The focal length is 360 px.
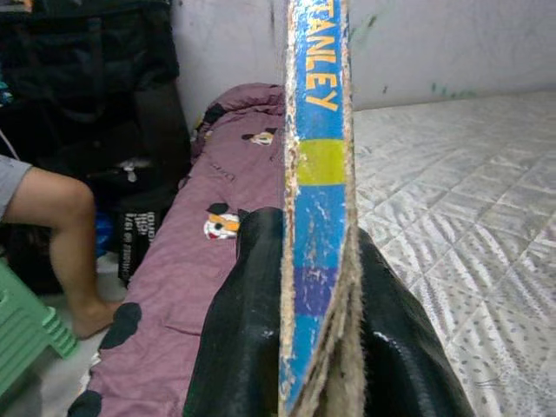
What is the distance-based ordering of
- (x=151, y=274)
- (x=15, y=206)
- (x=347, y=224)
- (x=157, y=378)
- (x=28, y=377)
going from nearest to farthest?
(x=347, y=224) → (x=157, y=378) → (x=151, y=274) → (x=15, y=206) → (x=28, y=377)

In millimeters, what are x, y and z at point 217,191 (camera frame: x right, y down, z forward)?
(-159, -38, 900)

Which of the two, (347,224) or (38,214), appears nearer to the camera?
(347,224)

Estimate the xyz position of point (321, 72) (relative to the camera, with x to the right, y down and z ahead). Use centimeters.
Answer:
(0.8, -2.7, 7.2)

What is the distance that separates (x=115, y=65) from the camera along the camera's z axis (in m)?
0.942

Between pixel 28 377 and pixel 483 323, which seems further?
pixel 28 377

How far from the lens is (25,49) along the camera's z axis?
92.1 cm

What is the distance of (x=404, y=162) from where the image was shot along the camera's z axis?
0.946 metres

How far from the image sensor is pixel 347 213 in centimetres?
6.2

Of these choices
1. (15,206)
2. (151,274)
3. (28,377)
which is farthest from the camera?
(28,377)

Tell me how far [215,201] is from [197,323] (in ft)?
1.224

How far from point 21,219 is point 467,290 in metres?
0.975

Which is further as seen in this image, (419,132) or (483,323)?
(419,132)

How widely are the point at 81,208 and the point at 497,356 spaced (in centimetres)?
92.4

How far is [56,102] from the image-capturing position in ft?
3.212

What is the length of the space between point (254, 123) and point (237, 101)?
13.0 cm

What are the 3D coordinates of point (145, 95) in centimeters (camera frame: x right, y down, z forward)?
(-40.2, -33.3, 105.5)

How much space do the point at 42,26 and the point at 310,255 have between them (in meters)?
1.136

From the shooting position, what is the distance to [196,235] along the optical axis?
2.491 feet

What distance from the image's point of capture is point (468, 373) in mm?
443

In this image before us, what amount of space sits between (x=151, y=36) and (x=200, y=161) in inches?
14.44

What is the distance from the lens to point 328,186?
0.063m

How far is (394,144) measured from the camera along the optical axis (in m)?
1.054
